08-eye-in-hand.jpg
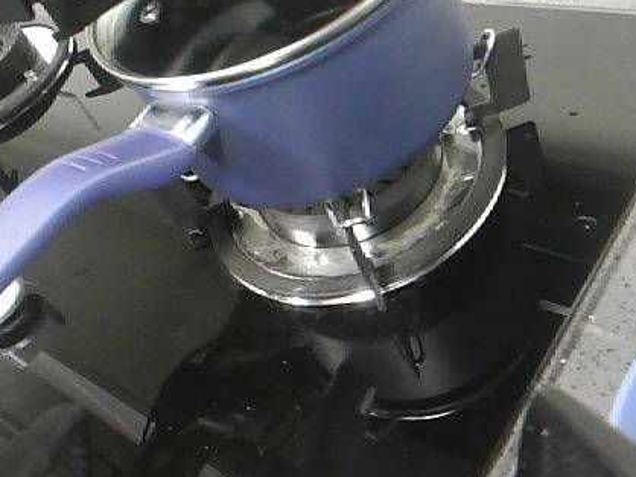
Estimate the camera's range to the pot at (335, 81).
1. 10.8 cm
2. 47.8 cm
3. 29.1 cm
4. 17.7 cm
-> 3
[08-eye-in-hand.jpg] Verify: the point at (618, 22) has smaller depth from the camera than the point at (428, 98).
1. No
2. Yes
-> 1
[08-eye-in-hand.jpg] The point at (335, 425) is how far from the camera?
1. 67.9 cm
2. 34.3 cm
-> 2
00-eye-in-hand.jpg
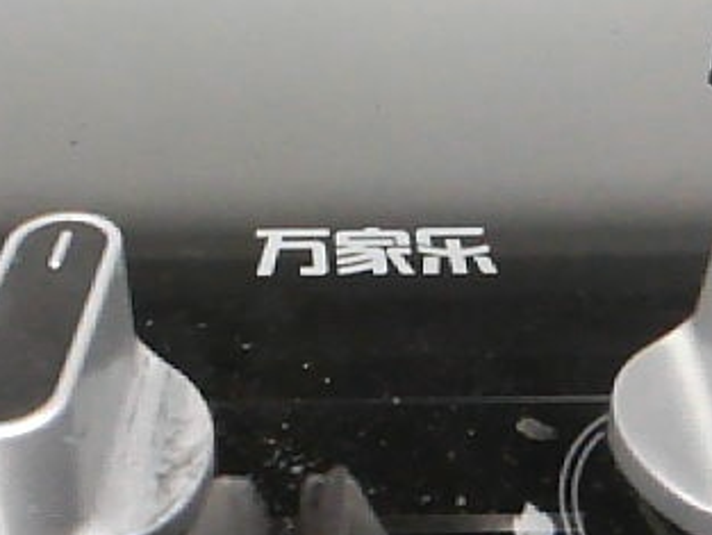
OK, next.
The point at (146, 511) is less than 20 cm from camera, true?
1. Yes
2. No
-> 1
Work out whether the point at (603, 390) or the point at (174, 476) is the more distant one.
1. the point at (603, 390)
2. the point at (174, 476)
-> 1
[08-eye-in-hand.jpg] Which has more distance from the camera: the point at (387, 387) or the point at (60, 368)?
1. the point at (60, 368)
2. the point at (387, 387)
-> 1
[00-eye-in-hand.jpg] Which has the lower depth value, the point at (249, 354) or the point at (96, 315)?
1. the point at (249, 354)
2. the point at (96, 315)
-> 2
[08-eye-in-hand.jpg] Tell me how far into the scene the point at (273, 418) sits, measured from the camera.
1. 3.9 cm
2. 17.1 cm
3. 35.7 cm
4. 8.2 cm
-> 3
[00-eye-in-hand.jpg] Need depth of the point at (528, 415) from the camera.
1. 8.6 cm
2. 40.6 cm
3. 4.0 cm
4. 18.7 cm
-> 4
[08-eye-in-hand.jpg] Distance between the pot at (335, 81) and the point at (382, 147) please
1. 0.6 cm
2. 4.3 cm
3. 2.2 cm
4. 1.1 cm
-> 2
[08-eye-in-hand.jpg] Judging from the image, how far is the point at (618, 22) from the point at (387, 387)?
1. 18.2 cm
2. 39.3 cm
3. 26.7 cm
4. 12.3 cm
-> 3
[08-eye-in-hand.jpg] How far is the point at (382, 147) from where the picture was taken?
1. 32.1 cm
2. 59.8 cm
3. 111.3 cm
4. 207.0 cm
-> 1
